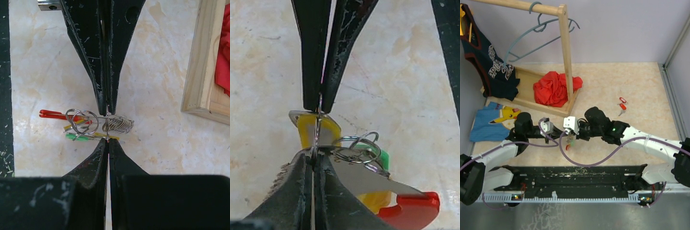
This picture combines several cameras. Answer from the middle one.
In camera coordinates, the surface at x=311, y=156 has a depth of 14.2 centimetres.
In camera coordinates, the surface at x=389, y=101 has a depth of 32.9 centimetres.
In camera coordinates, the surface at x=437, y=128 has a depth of 31.1 centimetres.
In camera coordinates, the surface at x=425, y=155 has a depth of 29.6 centimetres.
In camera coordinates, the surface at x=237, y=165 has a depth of 30.0 centimetres.
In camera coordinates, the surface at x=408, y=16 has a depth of 39.3 centimetres.
